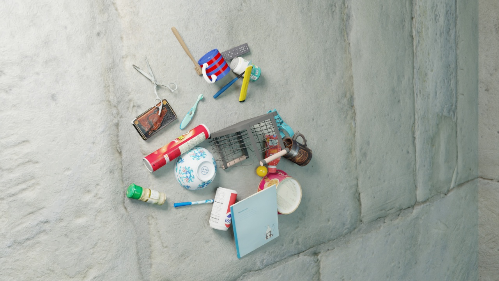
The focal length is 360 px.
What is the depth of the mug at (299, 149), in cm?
135.9
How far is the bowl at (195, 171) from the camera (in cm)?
112.6
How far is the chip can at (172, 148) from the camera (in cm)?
108.9
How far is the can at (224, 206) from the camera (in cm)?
118.8
